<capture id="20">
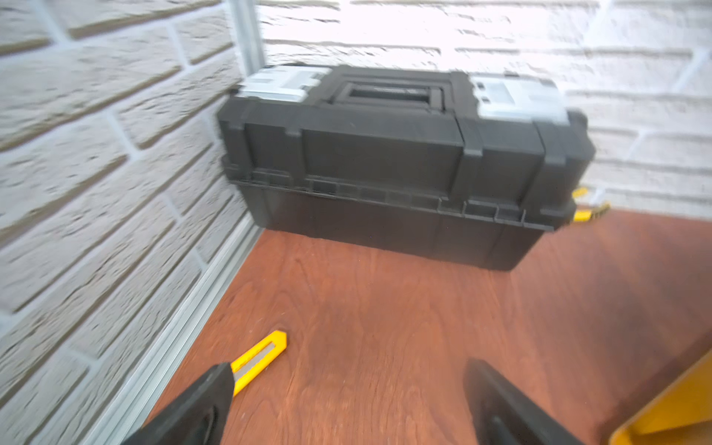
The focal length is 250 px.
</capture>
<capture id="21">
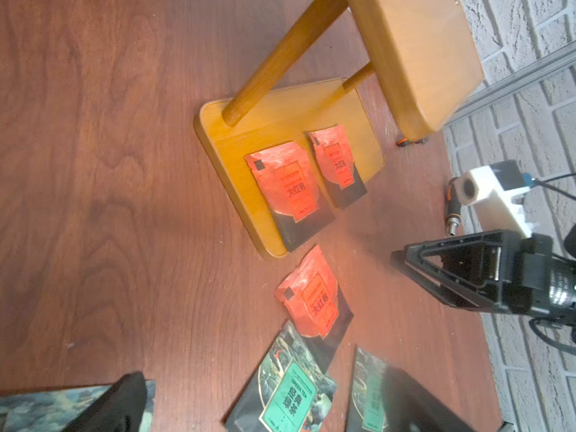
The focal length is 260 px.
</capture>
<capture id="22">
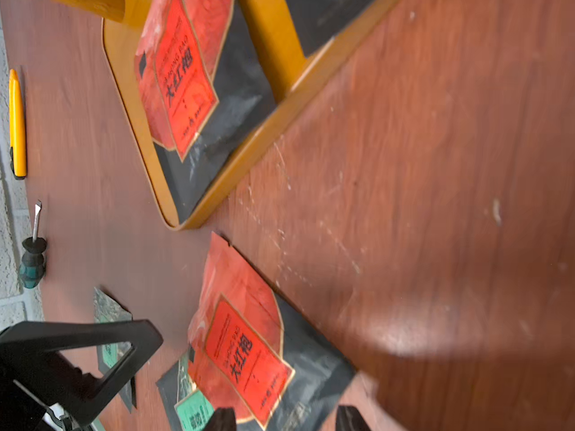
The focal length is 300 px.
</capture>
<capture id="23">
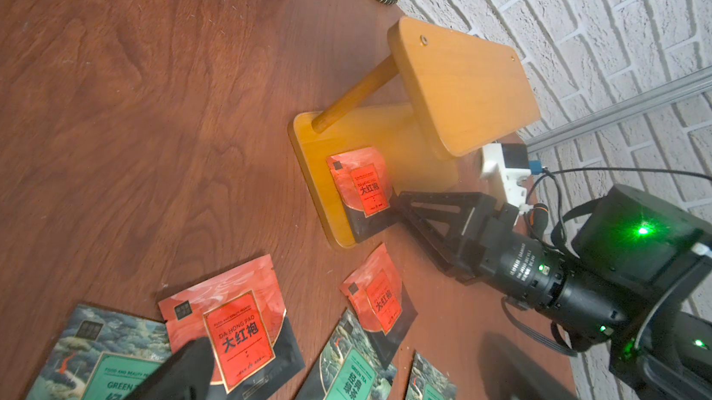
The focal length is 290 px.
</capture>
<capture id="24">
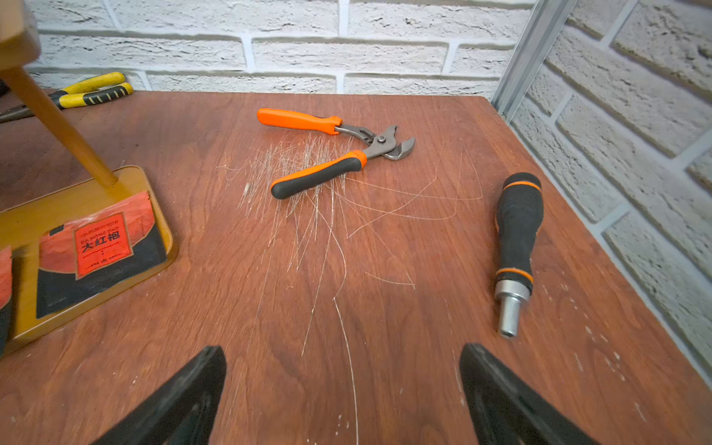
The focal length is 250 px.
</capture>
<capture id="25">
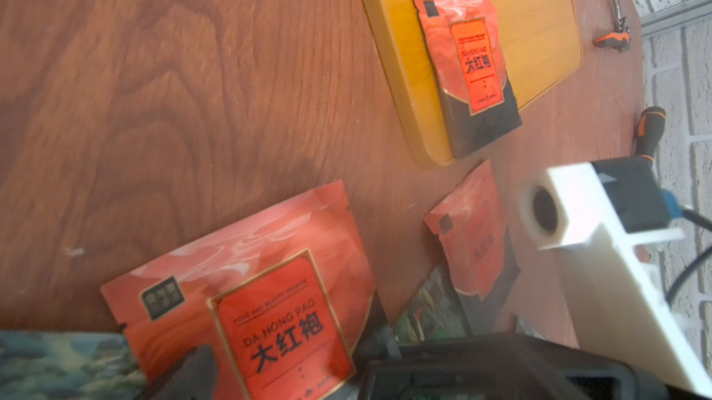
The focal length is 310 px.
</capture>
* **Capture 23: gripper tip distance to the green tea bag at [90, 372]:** 15.8 centimeters
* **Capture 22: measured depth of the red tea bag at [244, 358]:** 14.4 centimeters
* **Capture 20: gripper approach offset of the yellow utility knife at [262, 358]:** 12.6 centimeters
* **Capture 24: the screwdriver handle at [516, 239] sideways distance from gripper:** 14.1 centimeters to the right
